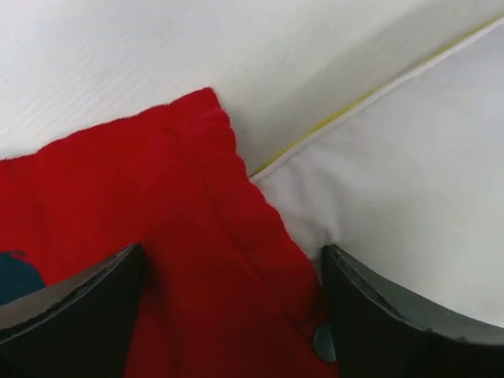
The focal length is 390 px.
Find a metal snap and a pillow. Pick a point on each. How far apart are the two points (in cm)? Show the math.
Metal snap: at (323, 341), depth: about 14.8 cm
Pillow: at (444, 186), depth: about 16.6 cm
Gap across the image: about 8.3 cm
Depth gap = 16.6 - 14.8 = 1.8 cm
Straight-line distance = sqrt(gap across the image^2 + depth gap^2) = sqrt(8.3^2 + 1.8^2) = 8.5 cm
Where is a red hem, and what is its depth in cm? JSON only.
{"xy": [181, 224], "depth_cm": 15.7}
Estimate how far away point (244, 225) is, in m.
0.15
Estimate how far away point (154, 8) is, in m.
0.19
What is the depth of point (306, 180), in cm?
16.7
